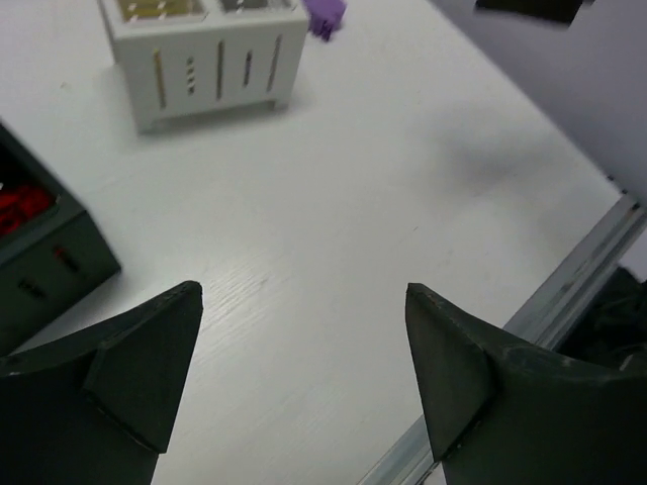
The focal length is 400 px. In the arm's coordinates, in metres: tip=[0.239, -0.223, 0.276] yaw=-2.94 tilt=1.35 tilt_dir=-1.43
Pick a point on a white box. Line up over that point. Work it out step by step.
White box: pixel (192, 56)
Where the gripper would land: (238, 380)
Error right in the picture ≈ -0.081 m
Error up in the picture ≈ 0.286 m
Picture right, in the arm's axes = (cos(yaw), sin(yaw)) = (cos(-2.94), sin(-2.94)) = (-0.980, -0.200)
Picture up, in the arm's axes = (-sin(yaw), cos(yaw)) = (0.200, -0.980)
Move = error right * picture right + error up * picture up = -0.081 * (-0.980, -0.200) + 0.286 * (0.200, -0.980) = (0.137, -0.264) m
Target = tip + move = (0.239, -0.223) + (0.137, -0.264) = (0.376, -0.487) m
Length of the move = sqrt(0.137^2 + (-0.264)^2) = 0.297 m
Already lined up (within 0.02 m)? 0.297 >= 0.02, so no
